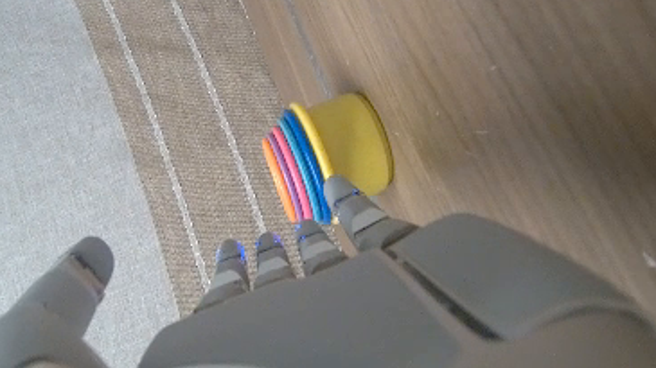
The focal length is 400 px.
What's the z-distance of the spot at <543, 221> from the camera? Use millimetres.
It's roughly 154 mm from the lens.

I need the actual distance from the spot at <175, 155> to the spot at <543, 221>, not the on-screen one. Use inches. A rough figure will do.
Approximately 23 in.

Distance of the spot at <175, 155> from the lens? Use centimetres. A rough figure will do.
Looks like 62 cm.

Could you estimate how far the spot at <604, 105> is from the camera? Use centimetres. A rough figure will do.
Looks like 12 cm.

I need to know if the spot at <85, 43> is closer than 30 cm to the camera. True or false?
false

